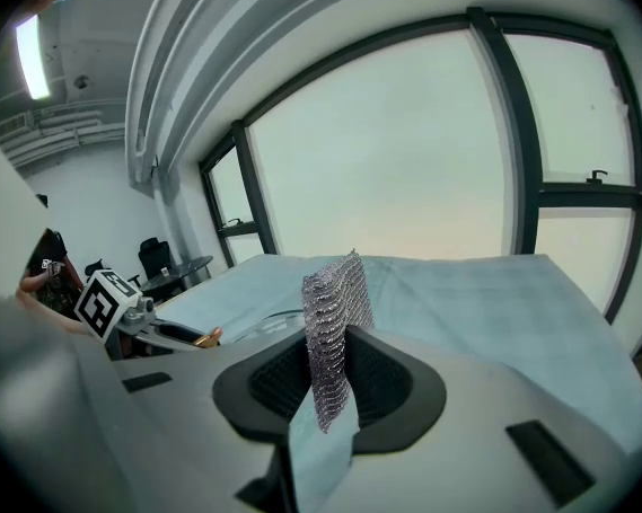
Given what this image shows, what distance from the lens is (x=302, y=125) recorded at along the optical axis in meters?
0.896

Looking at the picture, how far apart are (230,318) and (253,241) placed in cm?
129.7

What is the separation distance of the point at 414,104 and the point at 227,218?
79.15 inches

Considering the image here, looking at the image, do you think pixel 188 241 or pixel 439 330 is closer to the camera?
pixel 439 330

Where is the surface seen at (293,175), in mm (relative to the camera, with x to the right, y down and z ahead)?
(-193, -560, 1095)

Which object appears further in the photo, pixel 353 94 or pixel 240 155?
pixel 240 155

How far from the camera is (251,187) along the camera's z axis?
126.2 centimetres

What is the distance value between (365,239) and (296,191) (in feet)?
1.927

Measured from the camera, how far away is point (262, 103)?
0.911 metres

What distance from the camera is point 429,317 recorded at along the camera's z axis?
0.974 feet

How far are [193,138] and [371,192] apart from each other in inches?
60.61

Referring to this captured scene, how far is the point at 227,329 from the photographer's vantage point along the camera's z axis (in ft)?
1.341

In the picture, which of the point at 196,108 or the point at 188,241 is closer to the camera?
the point at 196,108

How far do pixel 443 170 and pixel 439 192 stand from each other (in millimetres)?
104

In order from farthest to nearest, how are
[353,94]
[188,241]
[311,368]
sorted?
1. [188,241]
2. [353,94]
3. [311,368]

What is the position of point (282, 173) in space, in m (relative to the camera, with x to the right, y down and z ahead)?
(-0.286, -0.604, 1.142)

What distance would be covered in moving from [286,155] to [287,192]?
0.268m

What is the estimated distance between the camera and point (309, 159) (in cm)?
97.8

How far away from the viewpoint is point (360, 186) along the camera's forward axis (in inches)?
34.67

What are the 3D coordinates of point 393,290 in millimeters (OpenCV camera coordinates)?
(186, 90, 417)

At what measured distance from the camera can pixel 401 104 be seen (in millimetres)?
575

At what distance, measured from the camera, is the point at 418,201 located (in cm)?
74.7

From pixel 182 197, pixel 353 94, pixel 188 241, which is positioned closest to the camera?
pixel 353 94
